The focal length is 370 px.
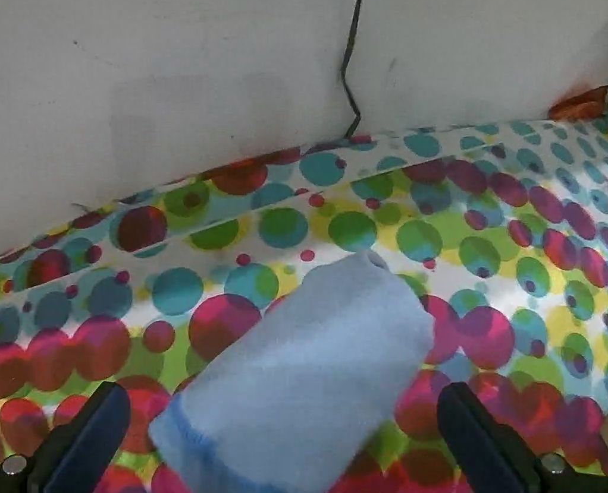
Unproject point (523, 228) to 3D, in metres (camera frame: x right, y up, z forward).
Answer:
(0.129, 0.013, 0.188)

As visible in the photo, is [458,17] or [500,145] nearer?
[458,17]

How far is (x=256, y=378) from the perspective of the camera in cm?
10.3

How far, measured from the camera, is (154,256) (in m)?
0.171

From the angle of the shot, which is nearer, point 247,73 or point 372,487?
point 372,487

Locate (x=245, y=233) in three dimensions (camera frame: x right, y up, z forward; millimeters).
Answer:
(-29, 6, 179)

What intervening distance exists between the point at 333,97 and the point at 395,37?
0.050 meters

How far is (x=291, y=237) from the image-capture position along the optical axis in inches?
7.03

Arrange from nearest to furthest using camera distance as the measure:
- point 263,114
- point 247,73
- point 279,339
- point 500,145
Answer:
1. point 279,339
2. point 247,73
3. point 263,114
4. point 500,145

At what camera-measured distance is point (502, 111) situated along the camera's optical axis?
24.4 centimetres

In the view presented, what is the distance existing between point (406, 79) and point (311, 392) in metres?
0.182

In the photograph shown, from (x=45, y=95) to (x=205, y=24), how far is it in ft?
0.257

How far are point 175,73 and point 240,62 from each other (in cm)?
3.1

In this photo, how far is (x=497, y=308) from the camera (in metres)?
0.159

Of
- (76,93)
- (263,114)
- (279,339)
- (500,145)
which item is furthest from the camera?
(500,145)

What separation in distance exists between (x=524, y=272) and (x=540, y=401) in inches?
2.72

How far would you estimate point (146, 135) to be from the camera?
0.548 ft

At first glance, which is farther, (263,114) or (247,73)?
(263,114)

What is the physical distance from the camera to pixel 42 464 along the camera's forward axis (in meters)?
0.053

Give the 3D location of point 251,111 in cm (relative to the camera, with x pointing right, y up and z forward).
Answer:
(-2.7, 7.1, 18.1)

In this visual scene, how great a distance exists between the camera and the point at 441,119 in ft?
0.762

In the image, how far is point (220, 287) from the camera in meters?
0.162

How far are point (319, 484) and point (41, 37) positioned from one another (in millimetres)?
199
